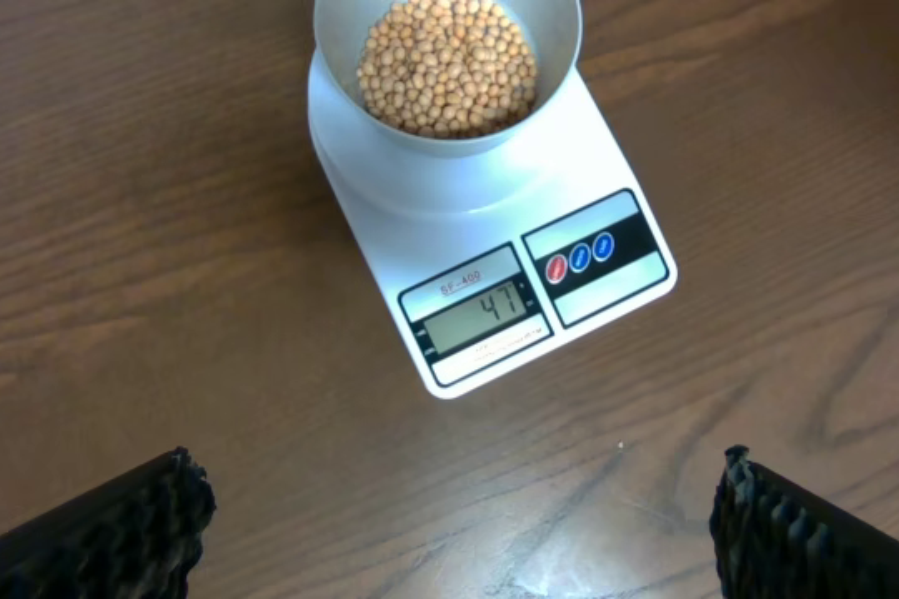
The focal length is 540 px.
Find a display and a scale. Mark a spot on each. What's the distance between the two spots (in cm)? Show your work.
Display: at (491, 308), depth ≈ 28.8 cm
Scale: at (511, 240), depth ≈ 28.9 cm
Difference across the image ≈ 3.8 cm
Depth difference = 28.9 - 28.8 = 0.1 cm
Distance = √(difference across the image² + depth difference²) = √(3.8² + 0.1²) = 3.8 cm
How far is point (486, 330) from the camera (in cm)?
28.6
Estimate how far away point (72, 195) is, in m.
0.30
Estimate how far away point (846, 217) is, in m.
0.32
